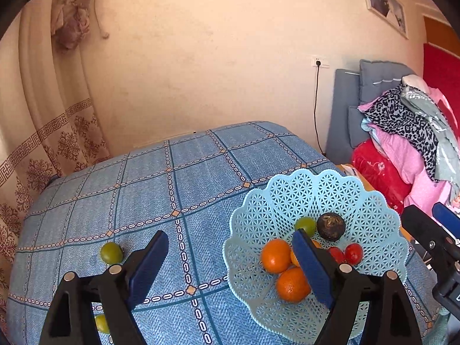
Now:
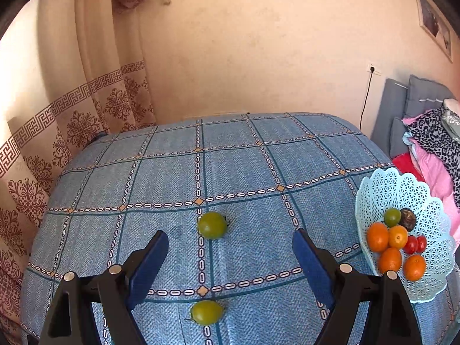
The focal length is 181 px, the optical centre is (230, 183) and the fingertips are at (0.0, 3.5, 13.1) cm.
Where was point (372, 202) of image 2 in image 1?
[276, 214]
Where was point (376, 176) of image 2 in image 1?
[276, 184]
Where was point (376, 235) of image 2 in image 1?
[268, 254]
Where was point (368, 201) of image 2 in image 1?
[268, 214]
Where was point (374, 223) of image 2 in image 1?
[275, 239]
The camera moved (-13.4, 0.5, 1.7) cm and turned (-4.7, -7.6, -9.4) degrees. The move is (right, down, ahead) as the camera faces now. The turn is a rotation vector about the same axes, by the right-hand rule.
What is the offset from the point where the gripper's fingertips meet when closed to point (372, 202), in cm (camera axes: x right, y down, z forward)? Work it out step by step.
Same point in image 1: (276, 214)
Lens distortion: too large to triangulate
Depth by eye ≈ 21.7 cm
Right of the camera ≈ 22.3 cm
Down from the camera ≈ 3.1 cm
From the fingertips = (right, down, depth) - fingertips = (22.3, 3.1, 21.7) - (0.0, 3.5, 13.1) = (22.3, -0.4, 8.6) cm
Would closing now pinch that exact spot? no
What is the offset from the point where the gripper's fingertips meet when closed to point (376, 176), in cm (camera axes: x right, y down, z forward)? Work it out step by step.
Same point in image 1: (276, 184)
Lens distortion: too large to triangulate
Depth by eye ≈ 21.4 cm
Right of the camera ≈ 22.9 cm
Down from the camera ≈ -0.9 cm
From the fingertips = (right, down, depth) - fingertips = (22.9, -0.9, 21.4) - (0.0, 3.5, 13.1) = (22.9, -4.4, 8.3) cm
Would closing now pinch that exact spot? no
